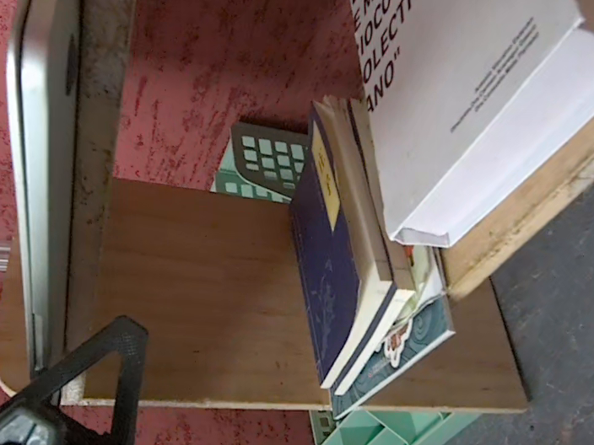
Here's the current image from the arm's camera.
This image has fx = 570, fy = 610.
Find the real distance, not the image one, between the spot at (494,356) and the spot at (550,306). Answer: Just about 7.2 centimetres.
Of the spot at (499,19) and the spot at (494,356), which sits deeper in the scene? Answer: Farther: the spot at (494,356)
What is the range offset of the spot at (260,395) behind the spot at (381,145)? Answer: Roughly 6.1 centimetres farther from the camera.
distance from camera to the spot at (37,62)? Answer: Maybe 15.2 centimetres.
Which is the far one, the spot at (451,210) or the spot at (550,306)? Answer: It would be the spot at (550,306).
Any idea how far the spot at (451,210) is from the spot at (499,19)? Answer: Looks like 9.1 centimetres.
